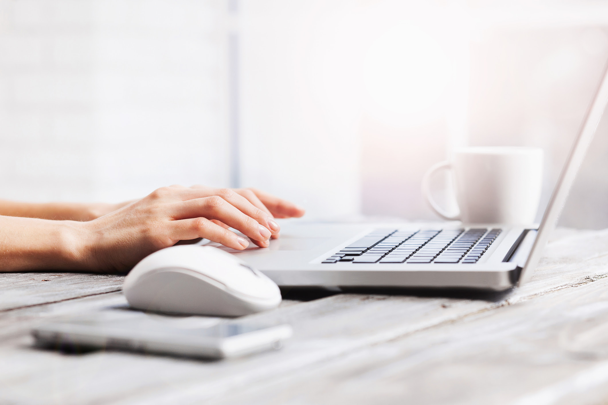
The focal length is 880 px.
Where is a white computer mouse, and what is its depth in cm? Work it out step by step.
Position in the image: (199, 283)
Edges: (125, 279), (279, 291)
Span in pixels = sqrt((279 - 125)^2 + (291 - 279)^2) = 154 px
Actual span: about 9.2 cm
Distance = focal length * actual span / span in pixels = 880 * 9.2 / 154 = 52.6 cm
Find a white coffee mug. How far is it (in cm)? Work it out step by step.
Position in the image: (492, 184)
Edges: (422, 189), (541, 180)
Span in pixels = sqrt((541 - 422)^2 + (189 - 180)^2) = 119 px
Actual span: about 11.5 cm
Distance = focal length * actual span / span in pixels = 880 * 11.5 / 119 = 85.0 cm
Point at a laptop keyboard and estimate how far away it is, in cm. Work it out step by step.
Position in the image: (419, 246)
Edges: (322, 261), (493, 241)
Span in pixels = sqrt((493 - 322)^2 + (261 - 241)^2) = 172 px
Actual span: about 12.8 cm
Distance = focal length * actual span / span in pixels = 880 * 12.8 / 172 = 65.5 cm
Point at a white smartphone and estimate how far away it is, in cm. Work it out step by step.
Position in the image: (163, 334)
Edges: (31, 332), (287, 338)
Span in pixels = sqrt((287 - 31)^2 + (338 - 332)^2) = 256 px
Actual span: about 13.6 cm
Distance = focal length * actual span / span in pixels = 880 * 13.6 / 256 = 46.8 cm
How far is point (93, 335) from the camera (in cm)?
46.7
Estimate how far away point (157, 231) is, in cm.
65.2
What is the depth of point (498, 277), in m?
0.544
